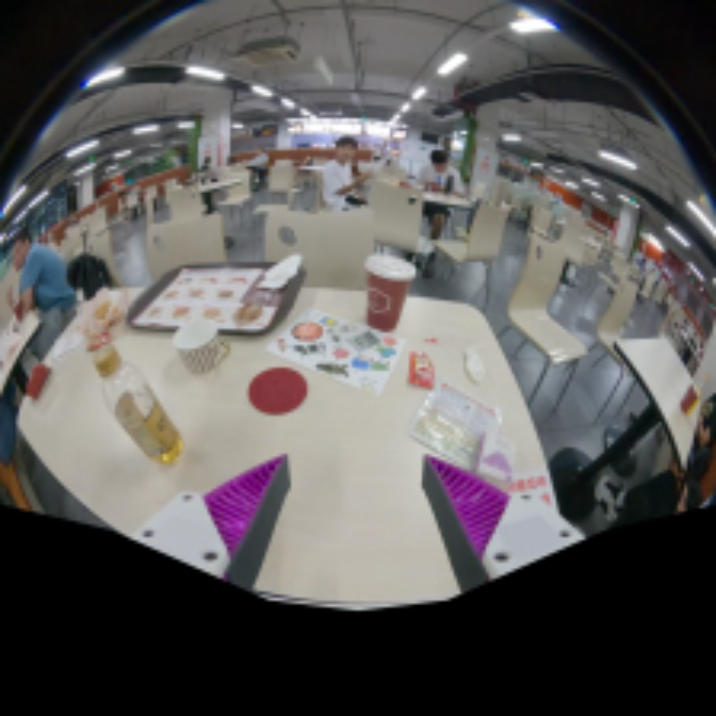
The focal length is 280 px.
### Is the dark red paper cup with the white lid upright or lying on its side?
Standing upright

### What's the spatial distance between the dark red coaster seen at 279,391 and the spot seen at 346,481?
16.7 centimeters

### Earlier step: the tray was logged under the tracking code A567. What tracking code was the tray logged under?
The tray was logged under the tracking code A567.

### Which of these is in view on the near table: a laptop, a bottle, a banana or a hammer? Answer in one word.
Bottle

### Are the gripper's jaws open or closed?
Open, holding nothing

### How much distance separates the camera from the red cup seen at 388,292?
46.6 centimeters

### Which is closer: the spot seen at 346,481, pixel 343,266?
the spot seen at 346,481

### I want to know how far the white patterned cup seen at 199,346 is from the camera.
37.3 centimeters

